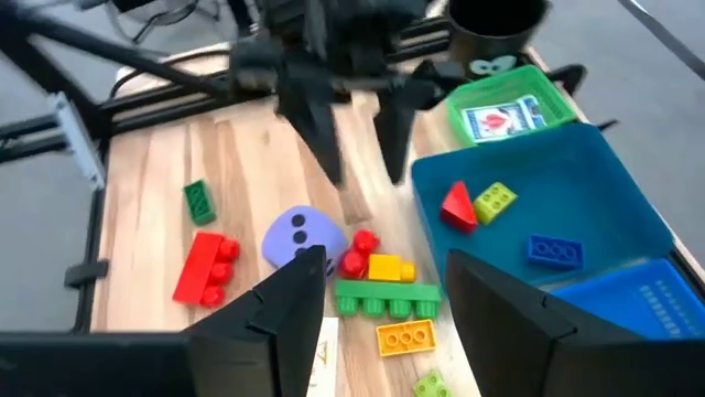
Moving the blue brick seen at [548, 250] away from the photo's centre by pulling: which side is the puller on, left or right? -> right
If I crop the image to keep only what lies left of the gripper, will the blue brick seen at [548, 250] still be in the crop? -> no
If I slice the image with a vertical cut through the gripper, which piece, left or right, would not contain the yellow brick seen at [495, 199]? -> left
